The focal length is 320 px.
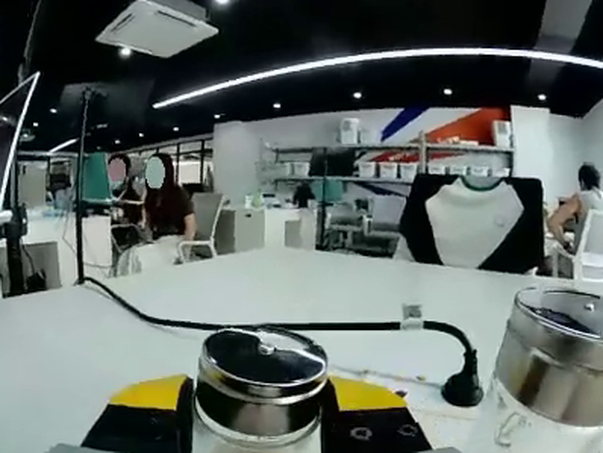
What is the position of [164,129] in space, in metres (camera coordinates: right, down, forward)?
(-2.422, -1.781, 5.207)

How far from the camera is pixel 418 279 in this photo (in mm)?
615

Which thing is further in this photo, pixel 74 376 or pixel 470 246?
pixel 470 246

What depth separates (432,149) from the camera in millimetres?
4488

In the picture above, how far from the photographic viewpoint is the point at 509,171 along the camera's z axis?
3847 mm

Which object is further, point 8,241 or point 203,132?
point 203,132

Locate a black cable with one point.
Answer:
(291,324)

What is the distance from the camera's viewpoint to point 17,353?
192 millimetres

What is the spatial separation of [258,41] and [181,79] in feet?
5.130

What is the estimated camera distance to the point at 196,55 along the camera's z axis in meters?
3.722

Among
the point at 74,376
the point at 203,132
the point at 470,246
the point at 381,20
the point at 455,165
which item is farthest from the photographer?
the point at 203,132

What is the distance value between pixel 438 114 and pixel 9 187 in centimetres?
526.1

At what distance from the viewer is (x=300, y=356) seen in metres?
0.109

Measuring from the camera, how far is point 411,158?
465.8 cm

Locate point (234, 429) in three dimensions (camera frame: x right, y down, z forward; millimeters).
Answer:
(-20, 67, 88)

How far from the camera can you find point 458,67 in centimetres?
377.7

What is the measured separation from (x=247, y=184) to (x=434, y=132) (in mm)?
3294

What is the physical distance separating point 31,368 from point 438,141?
5.167m
